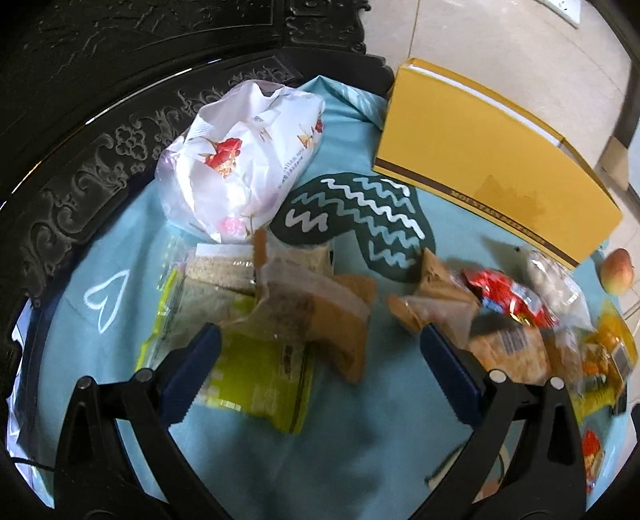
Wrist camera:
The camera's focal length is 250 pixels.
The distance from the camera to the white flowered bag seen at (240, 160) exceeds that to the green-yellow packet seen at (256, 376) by 5 centimeters.
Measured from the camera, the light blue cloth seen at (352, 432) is 11 centimeters away.
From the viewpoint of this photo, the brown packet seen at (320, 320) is 12 centimeters away.
